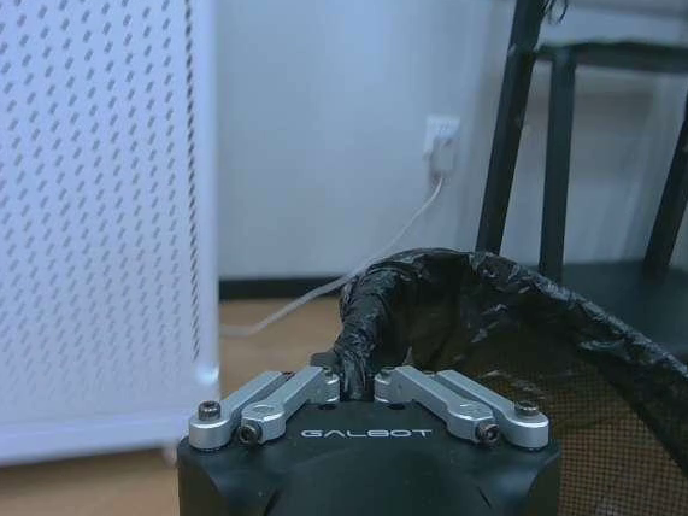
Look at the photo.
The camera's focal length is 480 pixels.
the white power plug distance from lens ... 1.064 m
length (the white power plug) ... 0.128 m
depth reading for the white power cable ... 0.963 m
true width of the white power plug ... 0.076 m
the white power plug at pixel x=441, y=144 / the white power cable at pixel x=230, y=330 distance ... 0.614 m
